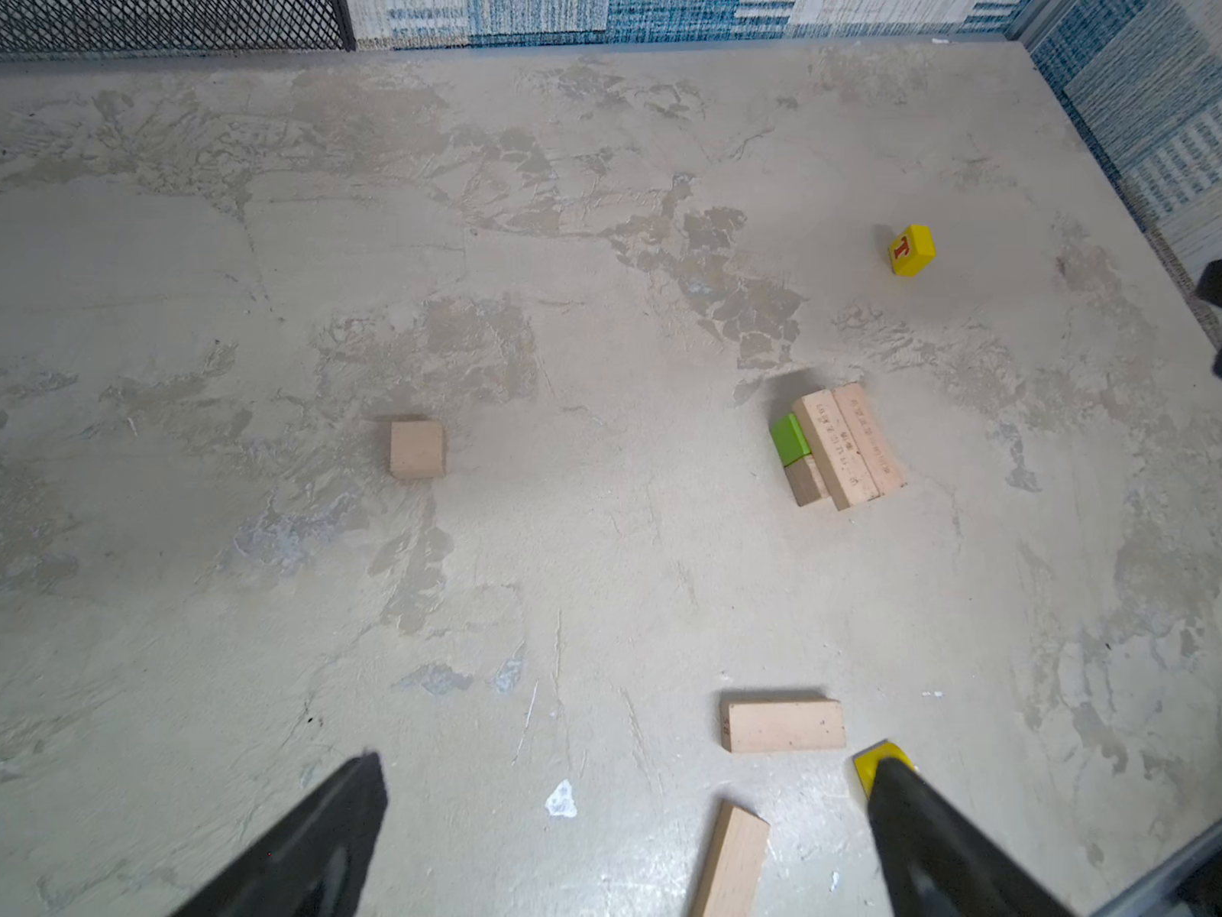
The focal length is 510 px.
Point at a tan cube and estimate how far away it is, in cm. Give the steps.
Position in the image: (419, 450)
Edges: (417, 421), (417, 478)
Size in the image = 478 − 421 = 57 px
True size ≈ 3.3 cm
Distance = focal length × true size ÷ size in the image = 510 × 3.3 ÷ 57 = 29.5 cm
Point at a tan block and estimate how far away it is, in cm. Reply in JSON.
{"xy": [851, 396], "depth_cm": 35.8}
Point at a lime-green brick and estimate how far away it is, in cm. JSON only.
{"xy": [786, 431], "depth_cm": 36.9}
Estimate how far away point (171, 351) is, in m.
0.32
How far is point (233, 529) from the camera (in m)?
0.30
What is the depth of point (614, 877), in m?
0.28
